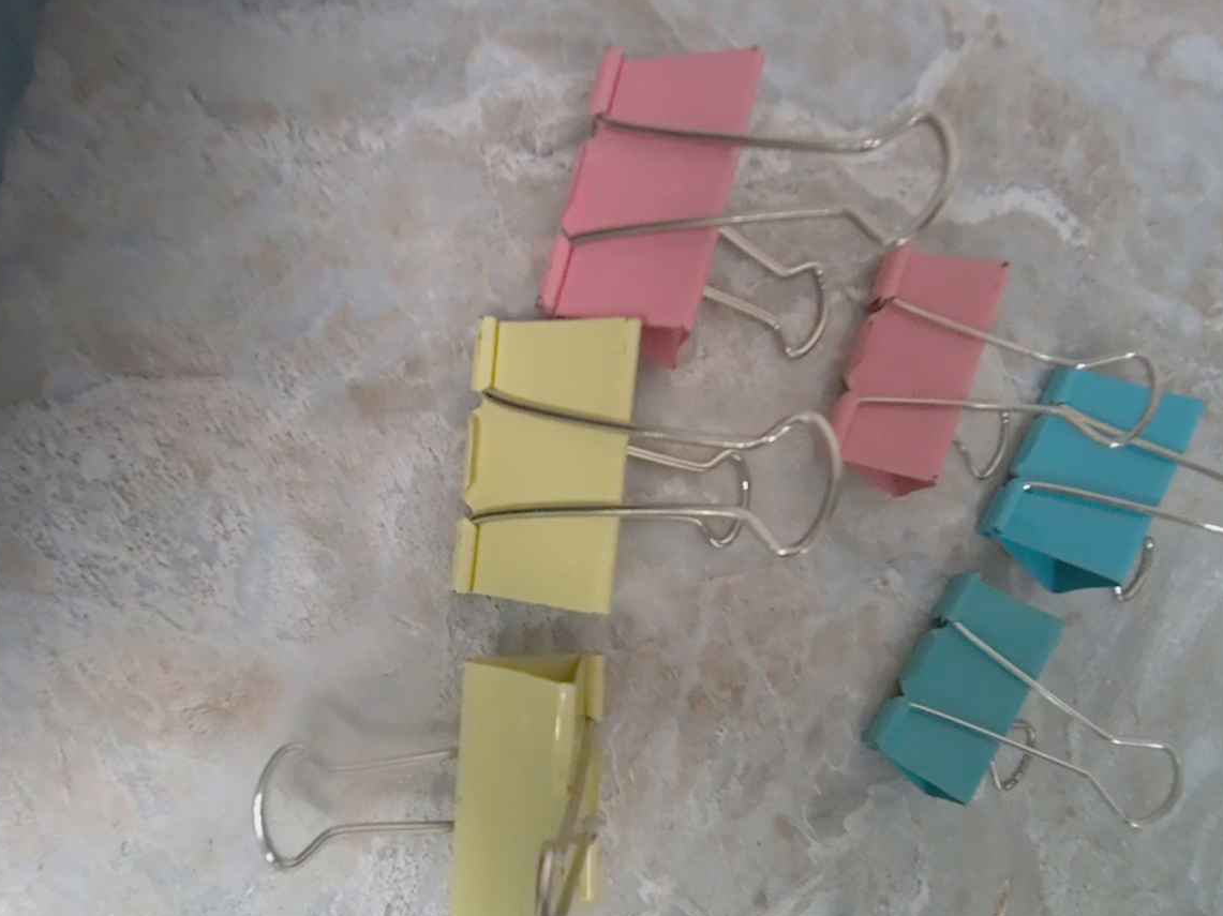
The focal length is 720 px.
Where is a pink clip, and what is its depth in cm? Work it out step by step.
Location: (914, 359)
Edges: (875, 481), (949, 257)
Apparent size = sqrt((949 - 875)**2 + (481 - 257)**2) = 236 px
Physical size ~ 5.2 cm
Depth = focal length * physical size / apparent size = 720 * 5.2 / 236 = 15.9 cm
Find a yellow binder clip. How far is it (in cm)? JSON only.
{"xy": [557, 434], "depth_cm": 13.4}
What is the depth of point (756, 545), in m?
0.173
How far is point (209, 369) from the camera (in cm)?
12.9
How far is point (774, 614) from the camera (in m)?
0.176
